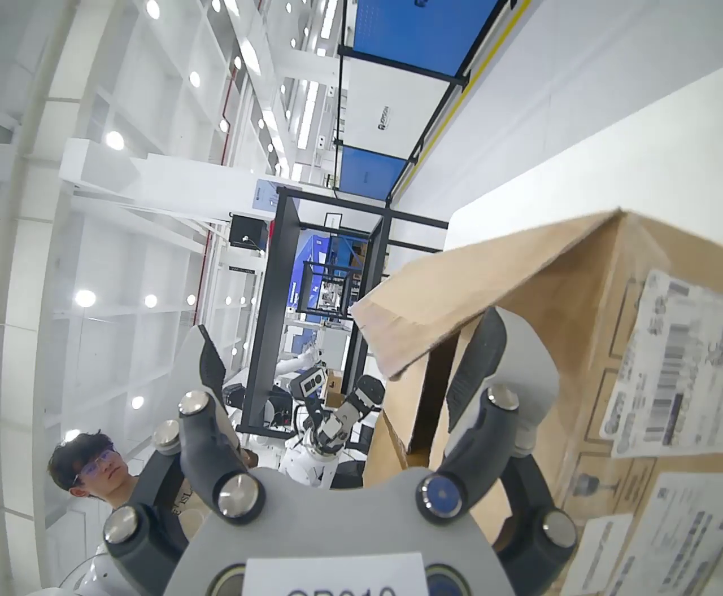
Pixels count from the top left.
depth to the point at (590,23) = 979 mm.
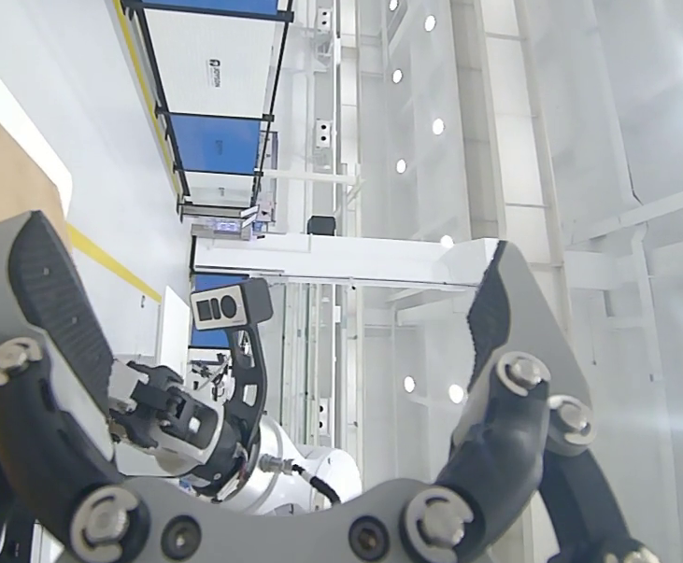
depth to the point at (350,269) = 6928 mm.
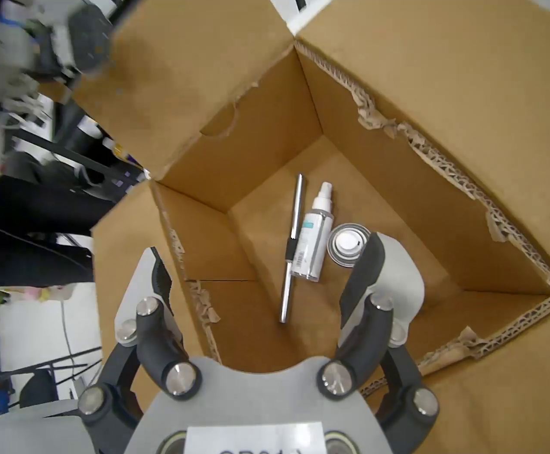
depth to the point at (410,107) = 149 mm.
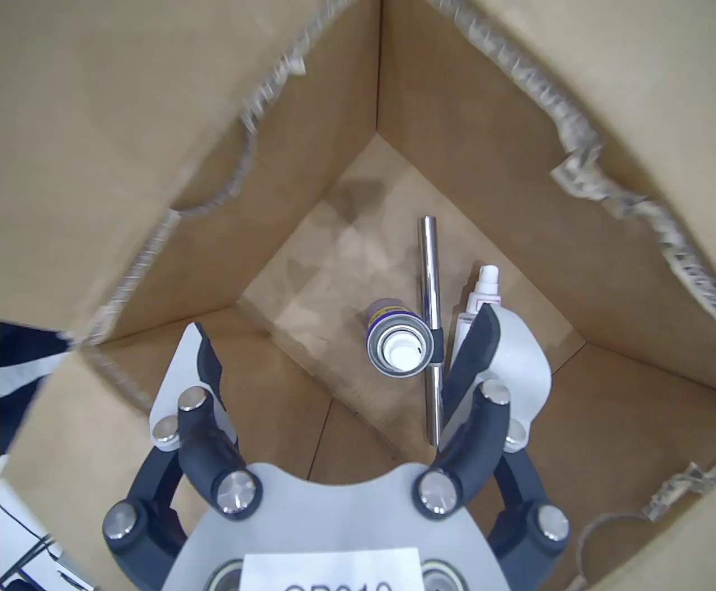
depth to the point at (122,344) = 149 mm.
